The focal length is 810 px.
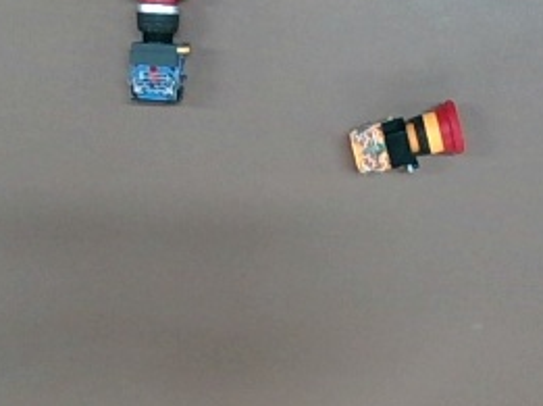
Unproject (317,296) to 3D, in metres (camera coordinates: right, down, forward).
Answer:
(0.036, 0.073, 0.616)

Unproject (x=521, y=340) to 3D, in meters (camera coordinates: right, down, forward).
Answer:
(0.193, 0.106, 0.606)

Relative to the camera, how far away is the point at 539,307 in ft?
1.972

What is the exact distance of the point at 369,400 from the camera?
62.5 centimetres

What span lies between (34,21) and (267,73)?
0.172 meters

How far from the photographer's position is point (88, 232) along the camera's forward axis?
0.624 m

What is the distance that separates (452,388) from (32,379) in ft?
1.104

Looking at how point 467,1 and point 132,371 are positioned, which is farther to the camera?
point 132,371

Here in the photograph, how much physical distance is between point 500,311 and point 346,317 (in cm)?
11.8

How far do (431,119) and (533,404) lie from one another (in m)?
0.242

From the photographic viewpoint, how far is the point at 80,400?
0.647m

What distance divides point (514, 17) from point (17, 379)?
0.471 metres

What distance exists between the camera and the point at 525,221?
0.592 m

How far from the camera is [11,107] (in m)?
0.613

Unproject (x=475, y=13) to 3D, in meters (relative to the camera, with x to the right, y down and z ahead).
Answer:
(0.144, -0.132, 0.573)

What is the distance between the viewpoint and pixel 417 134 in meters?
0.564

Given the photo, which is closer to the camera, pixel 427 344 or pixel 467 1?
pixel 467 1

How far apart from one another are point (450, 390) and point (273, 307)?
6.07 inches

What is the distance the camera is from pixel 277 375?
0.628 metres

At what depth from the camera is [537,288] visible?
599 mm
